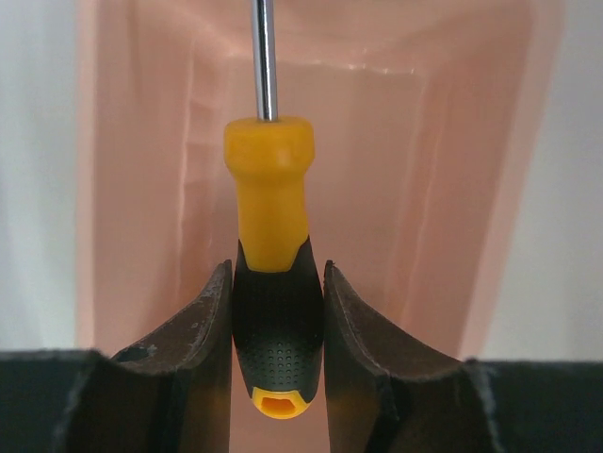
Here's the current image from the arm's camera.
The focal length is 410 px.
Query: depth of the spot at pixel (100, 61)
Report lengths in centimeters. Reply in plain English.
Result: The camera is separated from the spot at pixel (100, 61) by 19.8 centimetres.
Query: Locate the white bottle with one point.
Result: I can't tell, because I don't see any white bottle.
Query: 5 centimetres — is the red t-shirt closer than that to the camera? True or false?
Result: I can't see the red t-shirt here.
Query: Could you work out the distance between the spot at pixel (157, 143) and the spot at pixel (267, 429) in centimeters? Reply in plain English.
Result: Taking depth into account, the spot at pixel (157, 143) and the spot at pixel (267, 429) are 27.4 centimetres apart.
